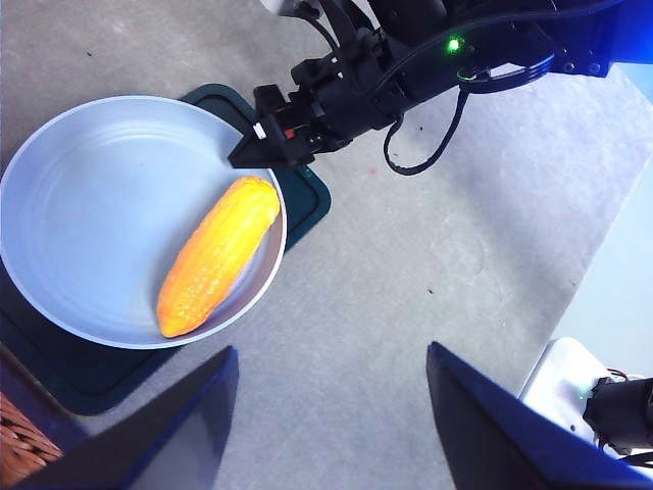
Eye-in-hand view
In an image editor, if I drag the gripper horizontally until it overlaps the corn, which direction, left or right, do I drag? Answer: left
If this photo were printed as a transparency, would the corn appear on the right or left when viewed face-up? Answer: left
